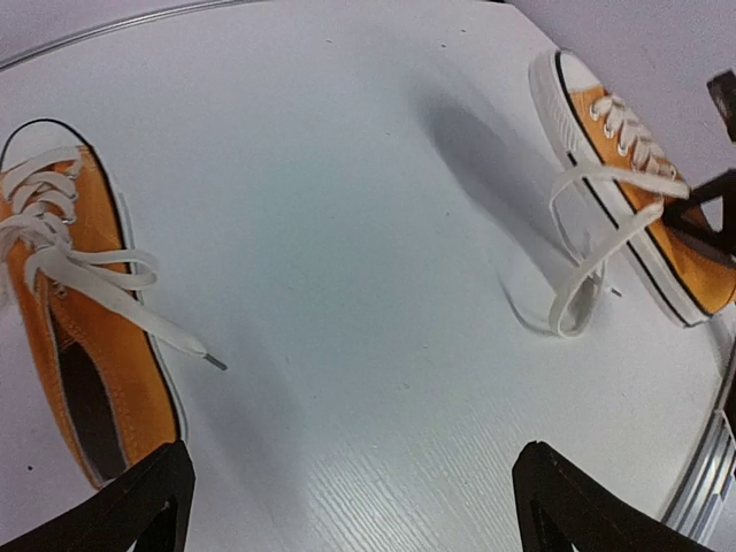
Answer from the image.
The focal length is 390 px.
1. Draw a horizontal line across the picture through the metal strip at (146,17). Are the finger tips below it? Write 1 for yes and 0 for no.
1
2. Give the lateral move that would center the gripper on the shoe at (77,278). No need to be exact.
left 5 in
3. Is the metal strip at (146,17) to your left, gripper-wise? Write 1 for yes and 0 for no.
1
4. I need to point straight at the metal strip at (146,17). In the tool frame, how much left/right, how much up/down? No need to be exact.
left 9 in and up 8 in
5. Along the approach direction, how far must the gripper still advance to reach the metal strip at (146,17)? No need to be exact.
13 in
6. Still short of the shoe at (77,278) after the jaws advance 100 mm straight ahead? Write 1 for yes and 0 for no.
0
